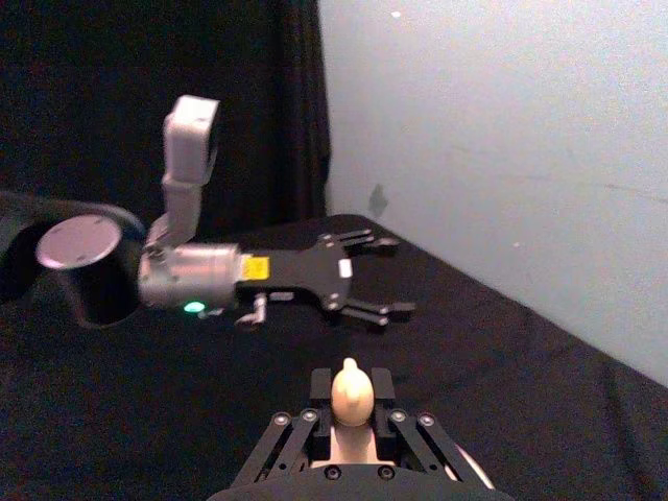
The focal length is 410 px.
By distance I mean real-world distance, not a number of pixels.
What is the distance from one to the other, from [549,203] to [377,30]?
1.410 ft

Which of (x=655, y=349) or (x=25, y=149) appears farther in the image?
(x=25, y=149)

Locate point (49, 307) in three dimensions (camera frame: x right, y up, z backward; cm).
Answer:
(-36.7, -7.3, -53.0)

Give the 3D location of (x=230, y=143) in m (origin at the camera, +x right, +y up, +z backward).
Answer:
(-0.224, 0.238, -0.907)

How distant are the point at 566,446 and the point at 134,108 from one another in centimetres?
87.4

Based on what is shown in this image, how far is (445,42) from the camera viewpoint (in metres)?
0.569

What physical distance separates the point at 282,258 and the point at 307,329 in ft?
0.558

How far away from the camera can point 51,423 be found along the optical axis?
360 millimetres

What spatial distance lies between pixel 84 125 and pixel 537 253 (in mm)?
820

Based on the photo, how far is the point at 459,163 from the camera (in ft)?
1.950

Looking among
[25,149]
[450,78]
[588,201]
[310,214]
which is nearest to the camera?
[588,201]

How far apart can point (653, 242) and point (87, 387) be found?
1.859ft

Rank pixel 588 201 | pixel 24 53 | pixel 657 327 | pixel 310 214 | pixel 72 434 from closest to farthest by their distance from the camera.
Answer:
pixel 72 434, pixel 657 327, pixel 588 201, pixel 24 53, pixel 310 214

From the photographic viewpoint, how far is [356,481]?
3.70 inches

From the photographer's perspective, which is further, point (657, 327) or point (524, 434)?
point (657, 327)

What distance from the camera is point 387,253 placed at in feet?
1.282

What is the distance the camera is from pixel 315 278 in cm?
34.8

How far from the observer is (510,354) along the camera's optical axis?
0.448 meters

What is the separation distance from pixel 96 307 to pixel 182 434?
0.431ft

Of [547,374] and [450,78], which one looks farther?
[450,78]

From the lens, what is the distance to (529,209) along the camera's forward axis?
50.5 cm

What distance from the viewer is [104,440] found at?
1.130 feet

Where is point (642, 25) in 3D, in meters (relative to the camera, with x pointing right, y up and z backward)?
(0.274, 0.199, -0.361)
